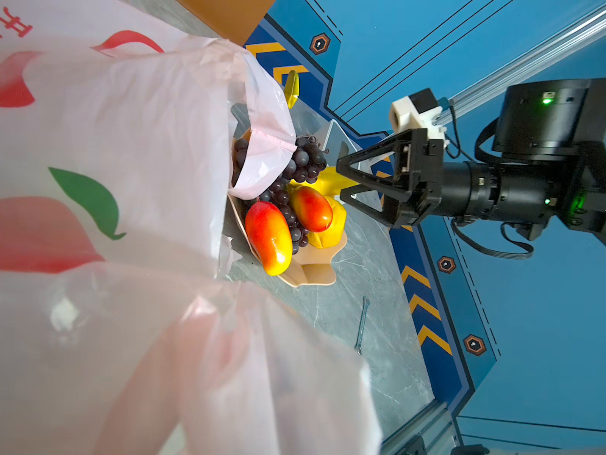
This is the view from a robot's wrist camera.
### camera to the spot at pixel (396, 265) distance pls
78.5 cm

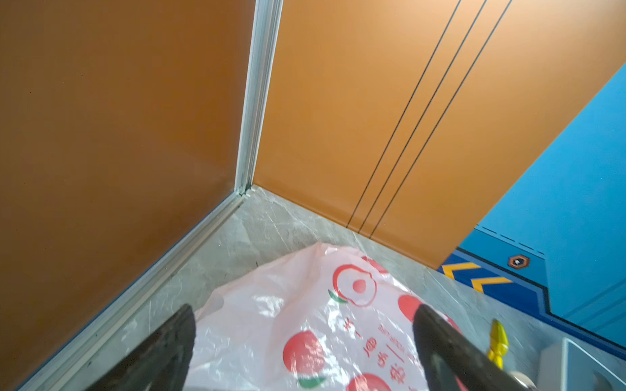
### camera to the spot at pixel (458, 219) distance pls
58.4 cm

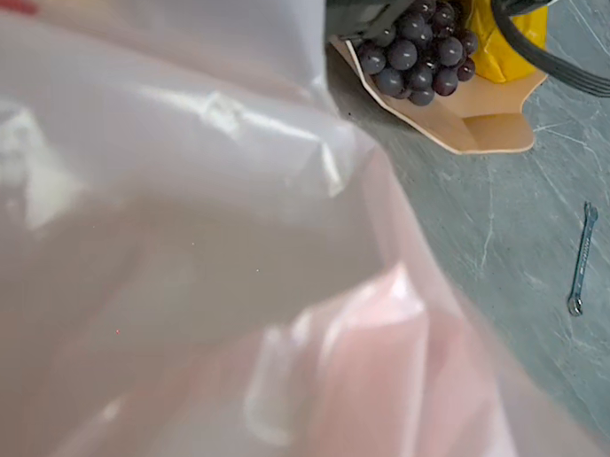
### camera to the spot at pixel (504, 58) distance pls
41.5 cm

